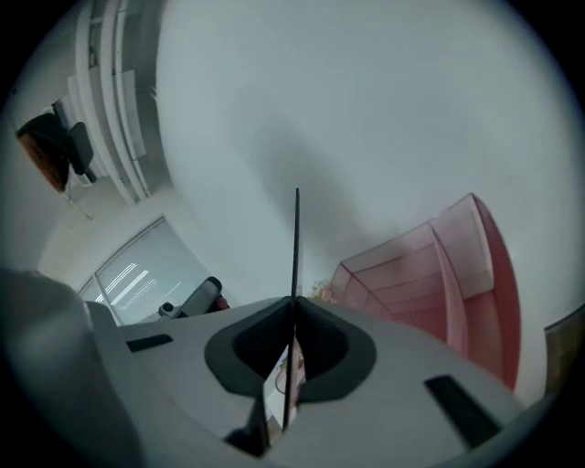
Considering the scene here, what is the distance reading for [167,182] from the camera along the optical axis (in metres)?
1.385

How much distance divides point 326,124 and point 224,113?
0.369 metres

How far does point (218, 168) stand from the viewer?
546mm

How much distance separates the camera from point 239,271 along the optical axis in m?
1.303

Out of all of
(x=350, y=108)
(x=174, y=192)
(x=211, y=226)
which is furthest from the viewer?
(x=174, y=192)

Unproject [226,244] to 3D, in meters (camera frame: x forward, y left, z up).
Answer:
(1.085, 0.557, -0.109)

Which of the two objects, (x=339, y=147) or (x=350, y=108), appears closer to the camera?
(x=350, y=108)

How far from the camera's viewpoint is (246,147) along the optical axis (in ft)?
1.296

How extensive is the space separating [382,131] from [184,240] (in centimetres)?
167.7

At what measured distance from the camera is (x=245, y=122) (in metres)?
0.340

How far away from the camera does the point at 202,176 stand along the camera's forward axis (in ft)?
2.254

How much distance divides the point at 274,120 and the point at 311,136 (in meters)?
0.113

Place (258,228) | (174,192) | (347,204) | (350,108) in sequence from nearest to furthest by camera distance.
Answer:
1. (350,108)
2. (347,204)
3. (258,228)
4. (174,192)

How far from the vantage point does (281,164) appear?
36.5 centimetres

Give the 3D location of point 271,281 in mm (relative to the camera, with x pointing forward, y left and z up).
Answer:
(941, 149, -359)

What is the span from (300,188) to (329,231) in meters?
0.151

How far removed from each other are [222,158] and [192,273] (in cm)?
118.0

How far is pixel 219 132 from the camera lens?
16.37 inches

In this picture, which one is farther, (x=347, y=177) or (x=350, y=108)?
(x=347, y=177)

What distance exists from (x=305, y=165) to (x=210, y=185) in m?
0.610

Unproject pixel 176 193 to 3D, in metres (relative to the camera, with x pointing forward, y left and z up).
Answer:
(1.372, 1.426, 0.469)

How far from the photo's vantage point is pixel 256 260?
879 mm

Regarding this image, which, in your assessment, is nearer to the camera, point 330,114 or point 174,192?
point 330,114
